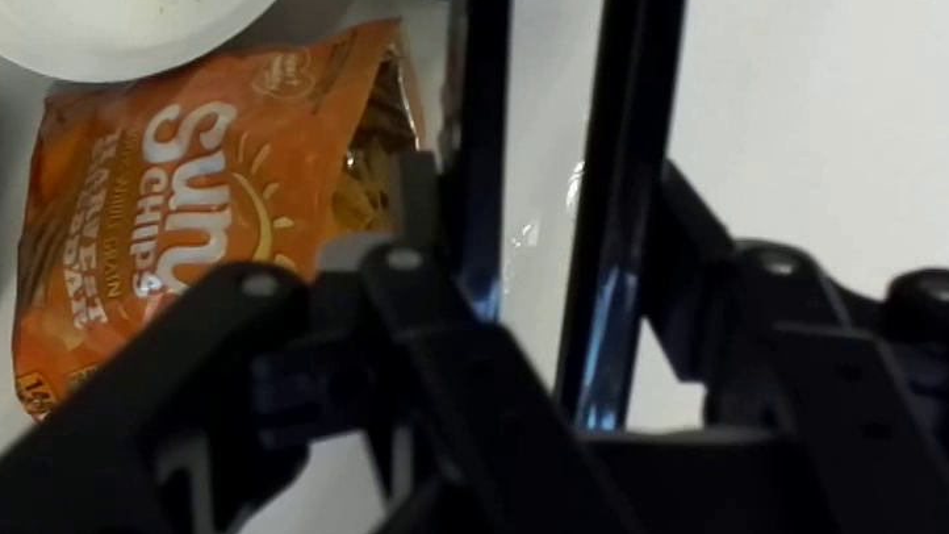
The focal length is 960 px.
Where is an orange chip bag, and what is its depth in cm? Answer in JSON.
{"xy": [209, 165], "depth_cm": 27.1}
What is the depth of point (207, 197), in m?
0.270
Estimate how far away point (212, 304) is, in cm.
11.4
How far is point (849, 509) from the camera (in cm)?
7.7
